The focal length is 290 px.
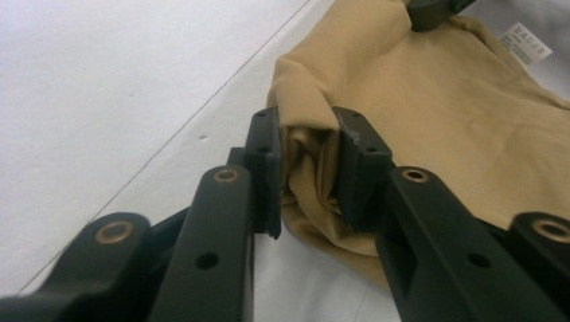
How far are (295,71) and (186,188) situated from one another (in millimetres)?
56

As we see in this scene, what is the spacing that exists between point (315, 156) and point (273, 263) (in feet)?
0.135

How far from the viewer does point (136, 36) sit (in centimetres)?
11.7

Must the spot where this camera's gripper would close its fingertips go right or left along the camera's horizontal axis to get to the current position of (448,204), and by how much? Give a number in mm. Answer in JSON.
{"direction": "right", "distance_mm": 32}

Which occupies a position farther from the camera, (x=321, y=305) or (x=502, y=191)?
(x=502, y=191)

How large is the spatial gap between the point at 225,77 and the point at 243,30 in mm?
29

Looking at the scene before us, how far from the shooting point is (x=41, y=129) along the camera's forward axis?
0.311 feet

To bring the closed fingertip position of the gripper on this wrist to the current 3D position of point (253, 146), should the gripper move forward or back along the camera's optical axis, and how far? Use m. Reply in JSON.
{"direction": "back", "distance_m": 0.023}

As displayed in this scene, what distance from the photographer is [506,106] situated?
0.166m

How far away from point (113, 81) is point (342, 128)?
0.086 metres

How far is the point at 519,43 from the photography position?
0.186 metres

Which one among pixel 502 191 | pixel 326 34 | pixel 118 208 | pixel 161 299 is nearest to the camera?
pixel 161 299

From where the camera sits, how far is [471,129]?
15.6 centimetres

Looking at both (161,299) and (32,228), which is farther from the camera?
(32,228)

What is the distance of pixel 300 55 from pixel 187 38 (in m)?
0.053

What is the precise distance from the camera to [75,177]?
9.3 centimetres

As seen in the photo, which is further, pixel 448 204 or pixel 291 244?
pixel 291 244

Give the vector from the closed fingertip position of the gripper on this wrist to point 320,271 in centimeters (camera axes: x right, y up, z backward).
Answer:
(0.8, -4.6, 0.0)

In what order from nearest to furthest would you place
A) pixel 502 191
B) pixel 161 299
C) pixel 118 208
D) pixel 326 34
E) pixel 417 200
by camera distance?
pixel 161 299
pixel 417 200
pixel 118 208
pixel 326 34
pixel 502 191

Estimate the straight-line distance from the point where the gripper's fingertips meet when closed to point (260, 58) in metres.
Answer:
0.052

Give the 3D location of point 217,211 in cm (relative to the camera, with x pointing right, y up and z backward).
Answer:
(-1.5, -1.1, -6.4)

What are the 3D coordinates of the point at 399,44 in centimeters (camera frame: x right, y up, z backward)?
(6.2, 6.3, -15.8)

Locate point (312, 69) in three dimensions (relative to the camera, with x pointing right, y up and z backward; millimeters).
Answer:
(10, 33, -103)

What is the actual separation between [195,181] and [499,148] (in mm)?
153

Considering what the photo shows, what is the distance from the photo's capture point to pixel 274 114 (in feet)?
0.331

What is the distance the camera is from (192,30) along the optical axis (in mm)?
127

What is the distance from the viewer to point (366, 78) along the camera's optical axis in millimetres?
140
